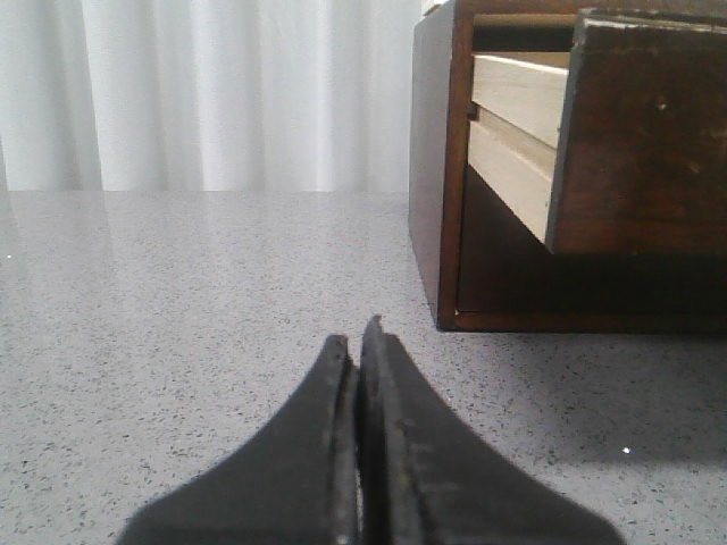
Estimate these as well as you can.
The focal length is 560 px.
The drawer at (637, 135) has a depth from the camera of 180 mm.
The straight-line distance between the drawer at (637, 135) and the cabinet at (437, 170) is 199 mm.
Between point (56, 179) and point (331, 256), the distance is 492 mm.
When the cabinet at (437, 170) and point (701, 517) are compared by distance to the camera, the closer is point (701, 517).
The direct distance between point (449, 320) and point (95, 34) works out to 621 mm.
